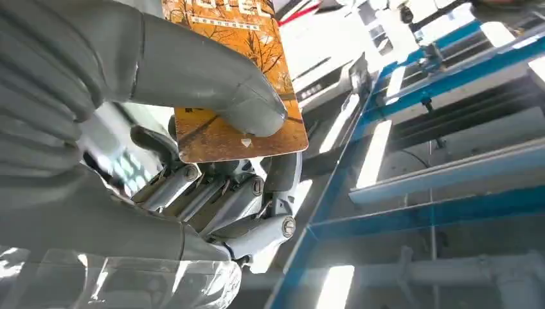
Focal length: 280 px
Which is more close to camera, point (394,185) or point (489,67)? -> Point (394,185)
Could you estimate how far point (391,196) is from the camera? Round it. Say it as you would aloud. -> Two hundred fifty-eight centimetres
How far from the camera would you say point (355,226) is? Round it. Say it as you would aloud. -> Two hundred forty-six centimetres
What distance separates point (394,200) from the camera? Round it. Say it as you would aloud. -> Two hundred fifty-nine centimetres
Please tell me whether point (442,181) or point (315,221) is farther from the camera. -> Point (315,221)
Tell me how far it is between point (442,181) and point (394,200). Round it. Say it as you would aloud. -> Forty-five centimetres
